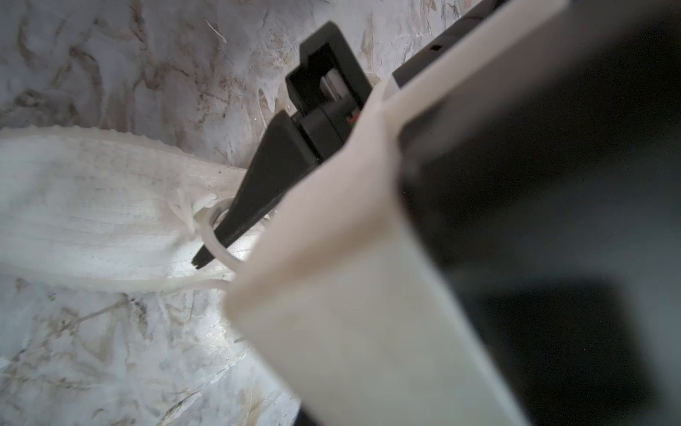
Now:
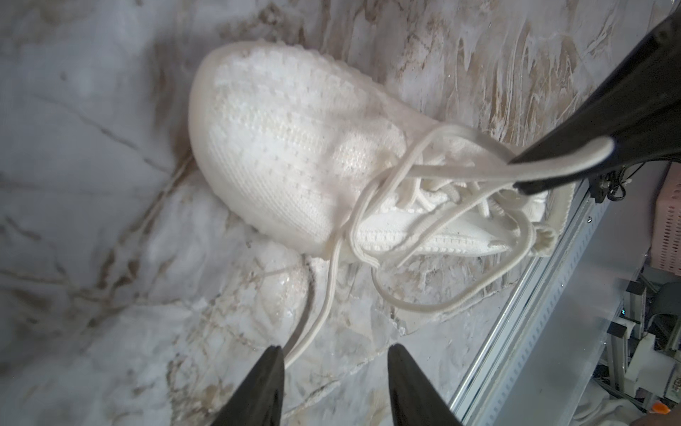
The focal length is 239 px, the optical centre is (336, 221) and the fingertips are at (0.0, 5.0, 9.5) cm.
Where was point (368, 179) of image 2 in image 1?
[158, 222]
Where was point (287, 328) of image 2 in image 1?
[121, 361]
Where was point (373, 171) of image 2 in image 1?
[162, 215]
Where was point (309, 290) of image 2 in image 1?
[140, 321]
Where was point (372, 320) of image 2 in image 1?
[224, 330]
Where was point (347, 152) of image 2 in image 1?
[128, 204]
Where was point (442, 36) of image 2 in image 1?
[238, 90]
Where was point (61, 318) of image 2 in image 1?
out of view
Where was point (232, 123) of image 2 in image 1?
out of view
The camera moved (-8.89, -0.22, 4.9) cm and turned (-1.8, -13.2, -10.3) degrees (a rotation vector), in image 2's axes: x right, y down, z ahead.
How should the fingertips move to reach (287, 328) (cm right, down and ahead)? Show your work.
In image 1: (121, 361)
Lens distortion: small
Without the rotation = (121, 361) rotated by (1.8, 13.2, 10.3) degrees = (191, 301)
Parallax in x = 191 − 287 = -96 px
Pixels from centre = 191 − 336 = -145 px
Depth = (focal length × move right − pixels from centre × move ahead) / parallax = (239 × (-8.89) − (-145) × 4.9) / (-96) = (-2124.71 − (-710.5)) / (-96) = -1414.21 / (-96) = 14.7 cm
Right of the camera ≈ -3.0 cm
Down from the camera ≈ 6.1 cm
From the fingertips = (right, down, depth) − fingertips = (-3.0, 6.1, 14.7) − (0.0, 5.0, 9.5) = (-3.0, 1.1, 5.2) cm
Between the fingers? no
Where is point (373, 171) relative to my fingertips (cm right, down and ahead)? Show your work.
In image 1: (162, 215)
Lens distortion: small
Without the rotation = (162, 215) rotated by (1.8, 13.2, 10.3) degrees = (239, 186)
Parallax in x = 239 − 373 = -134 px
Pixels from centre = 239 − 336 = -97 px
Depth = (focal length × move right − pixels from centre × move ahead) / parallax = (239 × (-8.89) − (-97) × 4.9) / (-134) = (-2124.71 − (-475.3)) / (-134) = -1649.41 / (-134) = 12.3 cm
Right of the camera ≈ 1.9 cm
Down from the camera ≈ -2.4 cm
From the fingertips = (right, down, depth) − fingertips = (1.9, -2.4, 12.3) − (0.0, 5.0, 9.5) = (1.9, -7.4, 2.8) cm
Between the fingers? no
